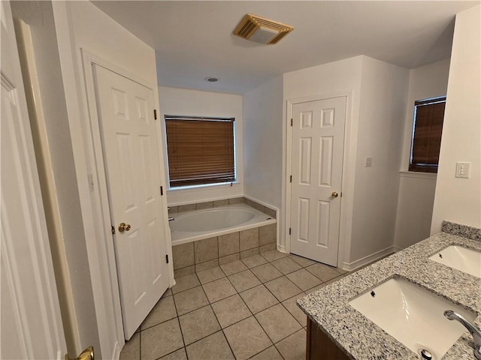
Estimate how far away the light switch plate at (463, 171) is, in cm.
139.9
